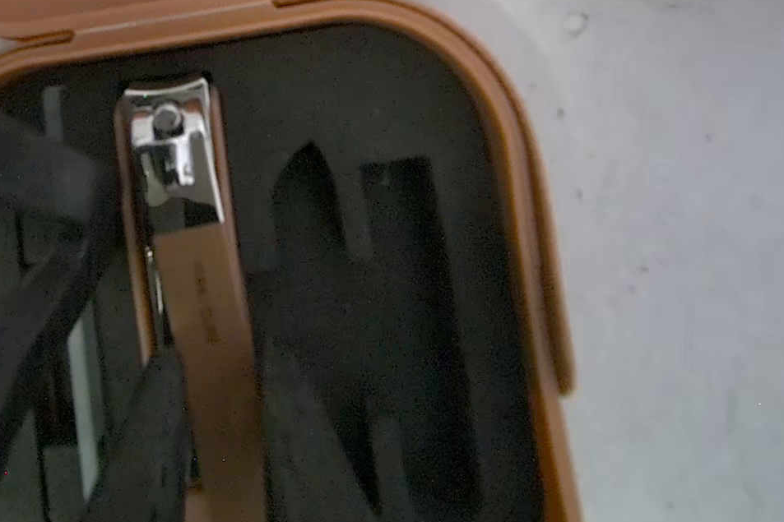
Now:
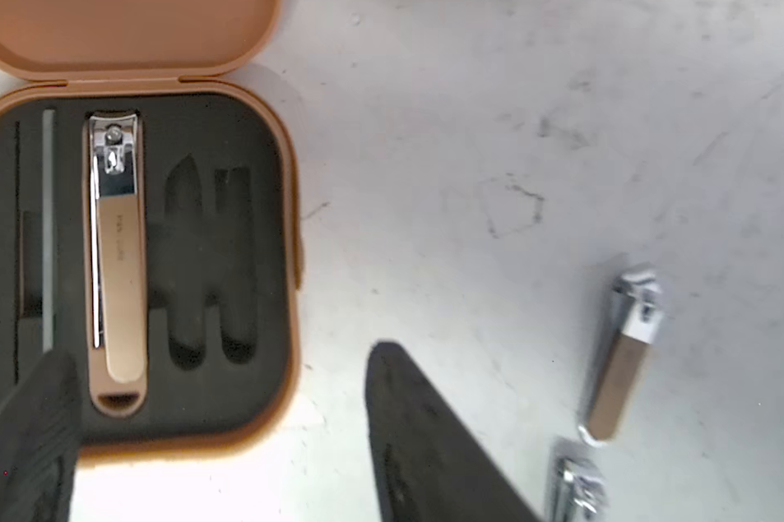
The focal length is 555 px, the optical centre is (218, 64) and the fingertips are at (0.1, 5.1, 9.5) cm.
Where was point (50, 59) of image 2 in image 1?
[45, 1]
